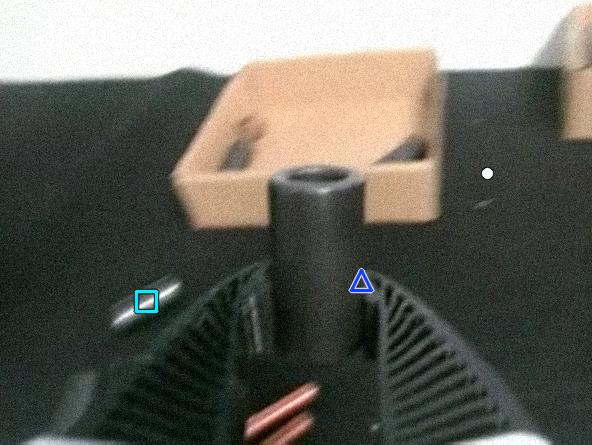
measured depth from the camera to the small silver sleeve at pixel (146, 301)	33.3 centimetres
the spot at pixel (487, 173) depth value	36.8 centimetres
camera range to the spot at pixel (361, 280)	11.7 centimetres
